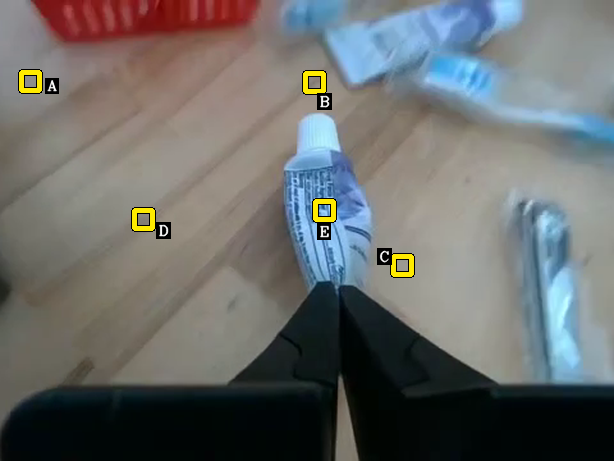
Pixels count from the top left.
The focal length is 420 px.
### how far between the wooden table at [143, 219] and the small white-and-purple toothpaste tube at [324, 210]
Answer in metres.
approximately 0.066m

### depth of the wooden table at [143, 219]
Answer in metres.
approximately 0.147m

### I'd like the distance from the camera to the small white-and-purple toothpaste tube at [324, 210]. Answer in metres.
approximately 0.133m

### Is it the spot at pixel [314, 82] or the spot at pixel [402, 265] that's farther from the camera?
the spot at pixel [314, 82]

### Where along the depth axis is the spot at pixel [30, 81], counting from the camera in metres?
approximately 0.163m

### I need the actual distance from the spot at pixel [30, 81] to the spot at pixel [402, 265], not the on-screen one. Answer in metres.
approximately 0.165m

